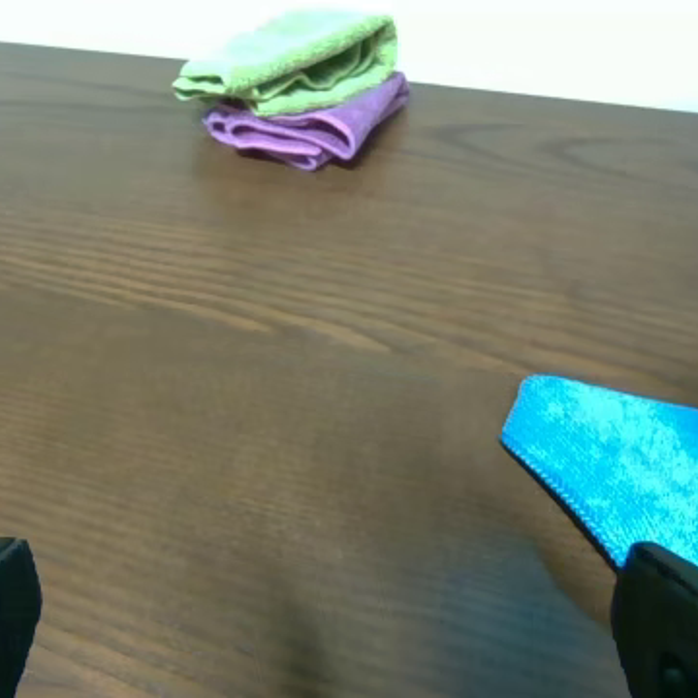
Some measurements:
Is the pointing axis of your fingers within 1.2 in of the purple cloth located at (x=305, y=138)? Yes.
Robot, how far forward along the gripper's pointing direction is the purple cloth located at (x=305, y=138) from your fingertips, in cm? 38.8
